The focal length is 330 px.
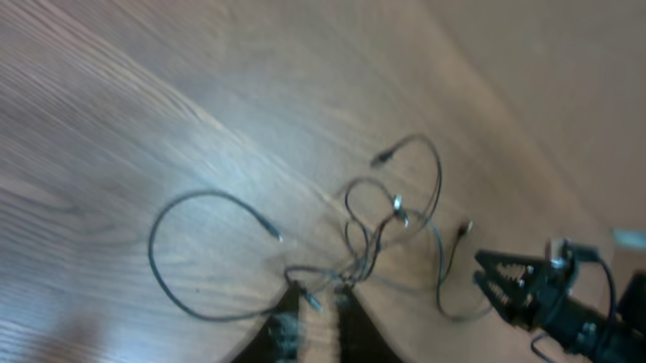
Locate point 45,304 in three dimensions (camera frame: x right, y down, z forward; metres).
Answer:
(-0.279, 0.122, 0.325)

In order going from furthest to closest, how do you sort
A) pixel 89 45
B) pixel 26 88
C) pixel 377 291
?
pixel 377 291
pixel 89 45
pixel 26 88

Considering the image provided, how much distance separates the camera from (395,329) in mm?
544

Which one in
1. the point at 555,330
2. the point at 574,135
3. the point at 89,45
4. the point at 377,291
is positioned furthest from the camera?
the point at 574,135

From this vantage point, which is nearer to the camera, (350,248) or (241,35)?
(241,35)

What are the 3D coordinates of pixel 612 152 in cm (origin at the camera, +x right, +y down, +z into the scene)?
(58.3, -6.0, 65.7)

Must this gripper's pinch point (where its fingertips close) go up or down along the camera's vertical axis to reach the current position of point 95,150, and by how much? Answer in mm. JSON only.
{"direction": "up", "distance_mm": 67}

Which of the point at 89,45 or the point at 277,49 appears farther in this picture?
the point at 277,49

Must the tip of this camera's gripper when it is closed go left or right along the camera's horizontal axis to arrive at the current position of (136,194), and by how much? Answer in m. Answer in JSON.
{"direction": "left", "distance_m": 0.206}

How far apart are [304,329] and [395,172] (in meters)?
0.275

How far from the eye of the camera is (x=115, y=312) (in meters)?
0.354

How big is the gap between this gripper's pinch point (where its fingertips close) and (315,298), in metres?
0.399

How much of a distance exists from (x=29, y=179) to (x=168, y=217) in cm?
13.0

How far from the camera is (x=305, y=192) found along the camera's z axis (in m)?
0.459

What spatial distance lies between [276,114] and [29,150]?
259mm

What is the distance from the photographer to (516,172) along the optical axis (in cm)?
69.2

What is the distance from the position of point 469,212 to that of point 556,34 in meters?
0.321

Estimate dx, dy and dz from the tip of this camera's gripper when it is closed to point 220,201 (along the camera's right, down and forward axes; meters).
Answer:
(-0.127, -0.010, 0.308)

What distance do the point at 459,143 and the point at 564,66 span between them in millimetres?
204

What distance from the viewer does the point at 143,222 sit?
36.5cm

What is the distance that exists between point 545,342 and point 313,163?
740 millimetres

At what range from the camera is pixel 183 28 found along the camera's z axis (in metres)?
0.378

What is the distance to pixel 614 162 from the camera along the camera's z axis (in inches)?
26.71

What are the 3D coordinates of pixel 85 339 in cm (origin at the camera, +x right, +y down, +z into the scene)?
(-25.2, 16.6, 34.2)

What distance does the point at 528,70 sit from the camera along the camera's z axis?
0.581 meters

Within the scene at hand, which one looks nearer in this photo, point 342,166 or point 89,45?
point 89,45

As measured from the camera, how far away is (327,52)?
1.535 ft
